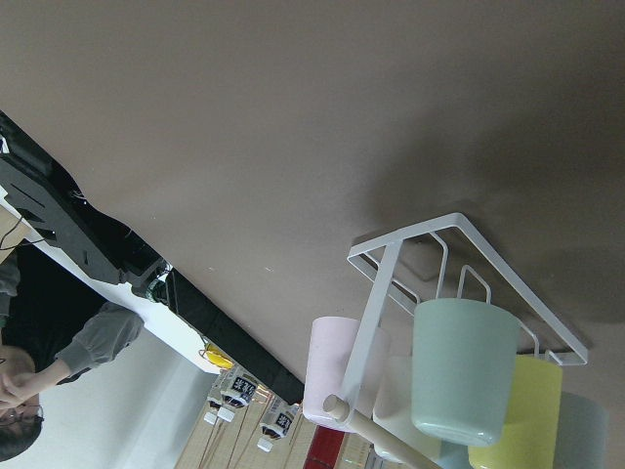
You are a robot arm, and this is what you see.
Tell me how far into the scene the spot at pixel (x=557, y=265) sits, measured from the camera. Approx. 37.2 centimeters.
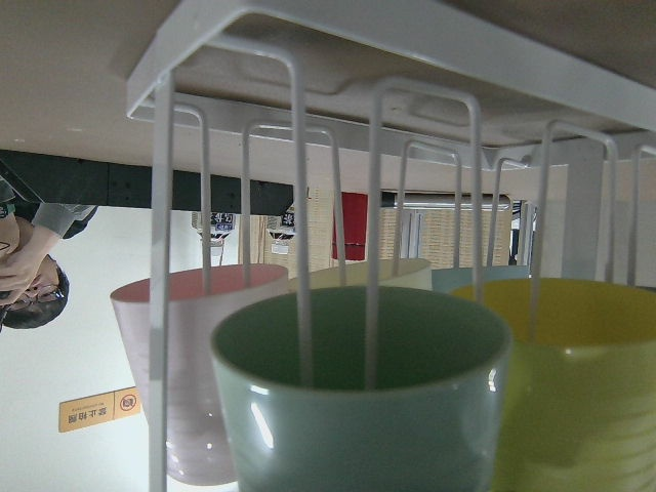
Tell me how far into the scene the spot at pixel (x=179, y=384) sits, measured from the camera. Approx. 17.8 centimeters.
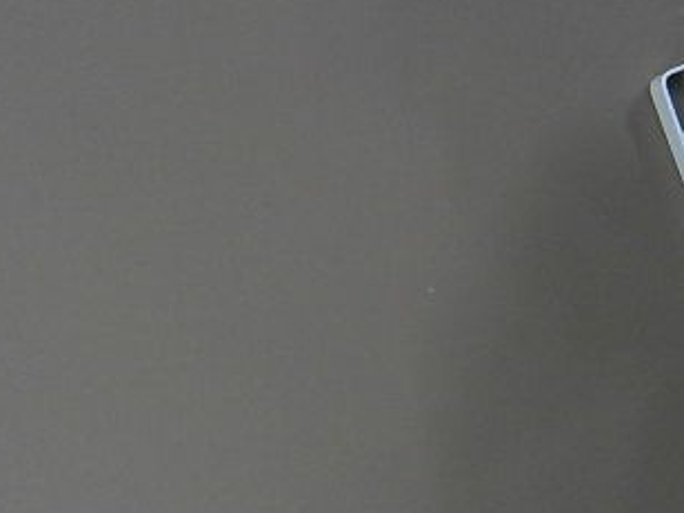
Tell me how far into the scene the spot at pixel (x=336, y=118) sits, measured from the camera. Approx. 41.0 centimeters.
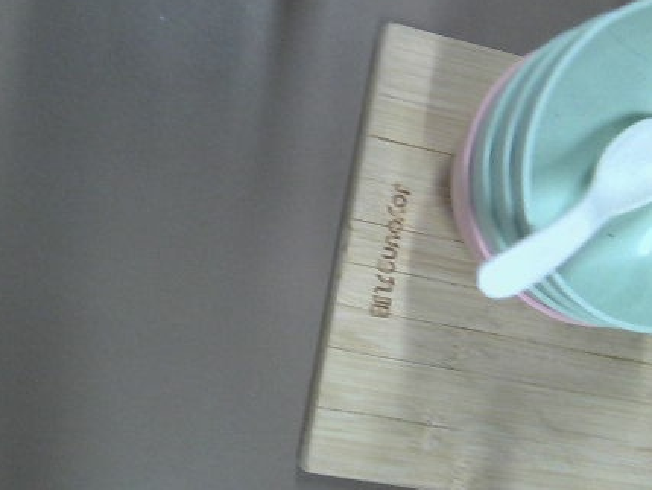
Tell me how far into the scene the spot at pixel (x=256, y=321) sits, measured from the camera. Approx. 35.9 centimeters.
